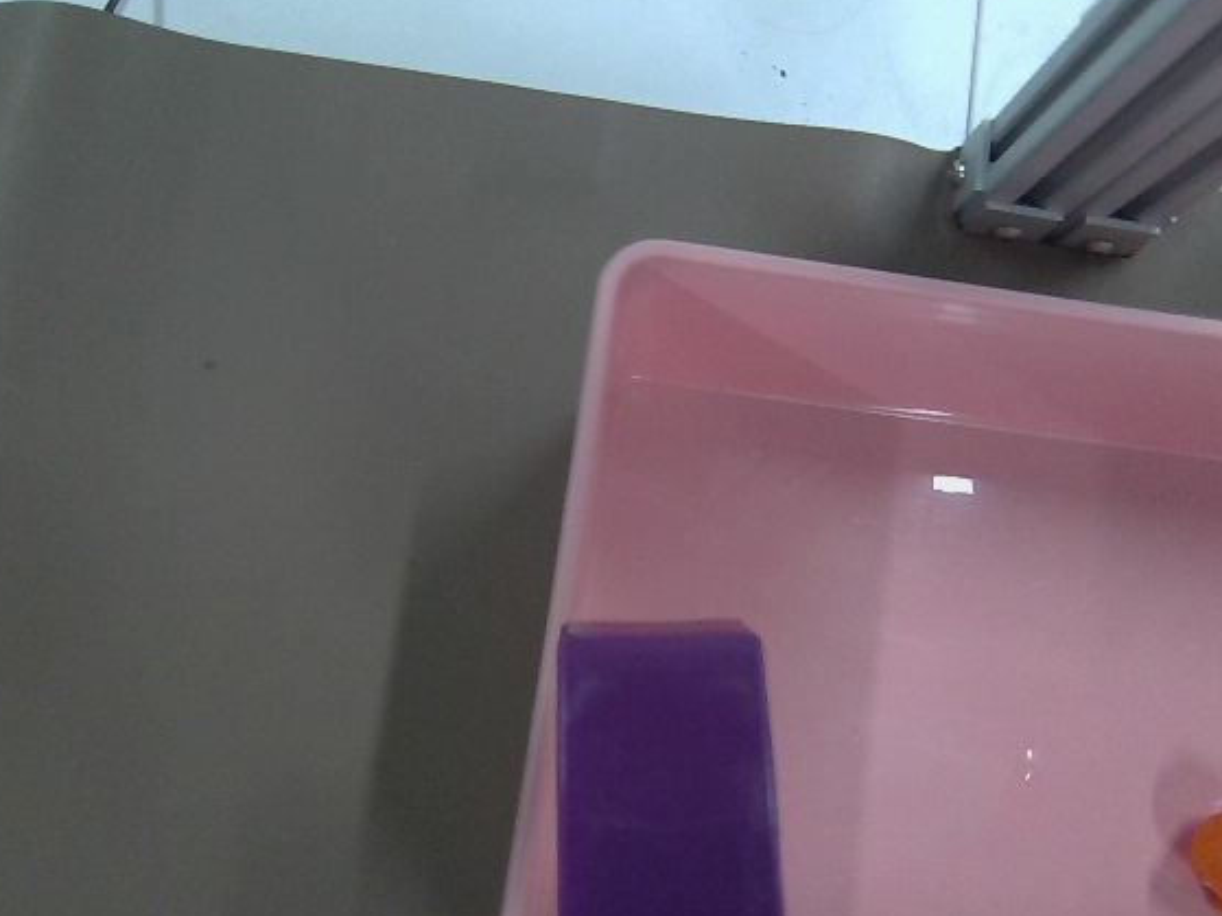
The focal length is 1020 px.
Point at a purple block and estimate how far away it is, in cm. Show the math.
Location: (667, 796)
Endpoints: (560, 813), (774, 809)
Size in pixels = √((774 - 560)² + (813 - 809)²) = 214 px
Real size ≈ 3.0 cm
Depth = focal length · real size / size in pixels = 1020 · 3.0 / 214 = 14.3 cm
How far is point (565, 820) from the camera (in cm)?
14.4
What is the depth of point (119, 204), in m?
0.353
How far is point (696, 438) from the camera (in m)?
0.345
